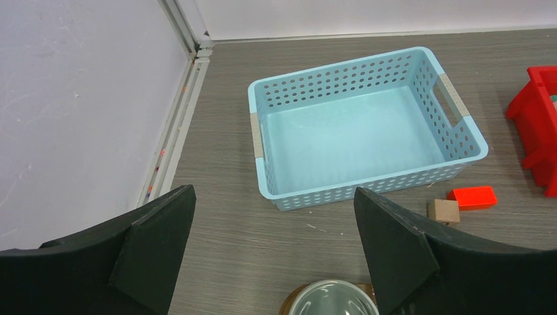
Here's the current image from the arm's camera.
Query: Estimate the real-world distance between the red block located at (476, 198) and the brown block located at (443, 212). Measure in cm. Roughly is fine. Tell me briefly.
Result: I get 5 cm.
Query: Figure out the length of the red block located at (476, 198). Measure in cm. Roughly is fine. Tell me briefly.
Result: About 5 cm.
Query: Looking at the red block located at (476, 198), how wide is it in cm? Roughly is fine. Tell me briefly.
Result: I'd estimate 3 cm.
